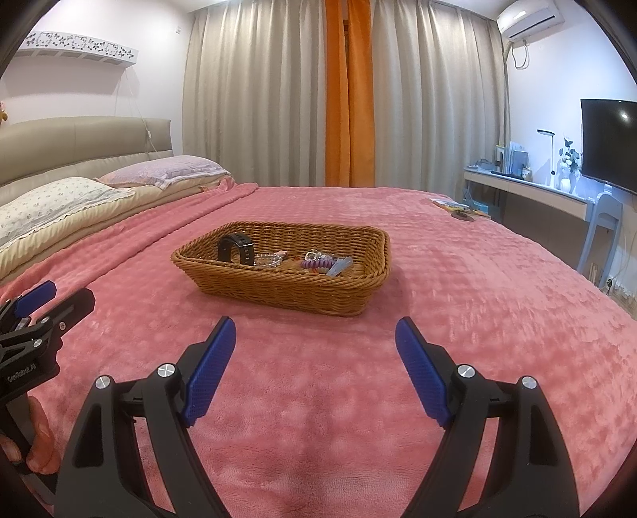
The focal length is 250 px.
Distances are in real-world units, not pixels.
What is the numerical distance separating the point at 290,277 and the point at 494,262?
42.3 centimetres

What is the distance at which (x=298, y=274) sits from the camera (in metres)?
0.25

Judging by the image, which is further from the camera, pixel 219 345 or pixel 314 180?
pixel 314 180

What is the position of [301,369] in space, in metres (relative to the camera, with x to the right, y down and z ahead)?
(-0.014, 0.098, 0.202)

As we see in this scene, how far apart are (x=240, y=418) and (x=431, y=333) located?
8.05 inches

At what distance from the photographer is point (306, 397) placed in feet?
0.57

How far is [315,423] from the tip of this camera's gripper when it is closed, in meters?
0.09

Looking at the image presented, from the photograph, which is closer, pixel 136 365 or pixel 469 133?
pixel 136 365

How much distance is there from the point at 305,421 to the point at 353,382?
2.15 inches

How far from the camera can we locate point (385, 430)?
140 mm

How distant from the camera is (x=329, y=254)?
401 millimetres

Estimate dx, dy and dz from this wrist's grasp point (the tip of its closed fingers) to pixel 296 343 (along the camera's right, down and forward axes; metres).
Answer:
(-0.022, 0.047, 0.103)

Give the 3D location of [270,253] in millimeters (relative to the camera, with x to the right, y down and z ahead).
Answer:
(-82, -9, 425)

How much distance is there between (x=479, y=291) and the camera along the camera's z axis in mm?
307

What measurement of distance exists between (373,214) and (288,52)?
187.8 centimetres

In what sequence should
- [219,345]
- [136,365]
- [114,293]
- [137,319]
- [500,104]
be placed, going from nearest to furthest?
[219,345] → [136,365] → [137,319] → [114,293] → [500,104]

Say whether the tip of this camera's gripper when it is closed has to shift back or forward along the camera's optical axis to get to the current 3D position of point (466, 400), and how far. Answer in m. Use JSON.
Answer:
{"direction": "back", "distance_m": 0.073}

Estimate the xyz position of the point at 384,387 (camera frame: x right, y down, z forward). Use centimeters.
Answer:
(5.5, 10.6, 17.8)

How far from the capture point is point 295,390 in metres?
0.18

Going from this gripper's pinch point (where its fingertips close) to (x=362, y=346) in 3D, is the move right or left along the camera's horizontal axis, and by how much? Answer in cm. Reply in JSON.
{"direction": "right", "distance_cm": 4.3}

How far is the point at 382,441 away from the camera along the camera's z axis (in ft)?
0.43

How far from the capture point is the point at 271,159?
195.5 cm

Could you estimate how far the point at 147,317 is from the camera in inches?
10.12

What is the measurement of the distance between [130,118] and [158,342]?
1.67m

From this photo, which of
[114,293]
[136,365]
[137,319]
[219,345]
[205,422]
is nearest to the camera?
[219,345]

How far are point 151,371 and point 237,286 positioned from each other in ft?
0.48
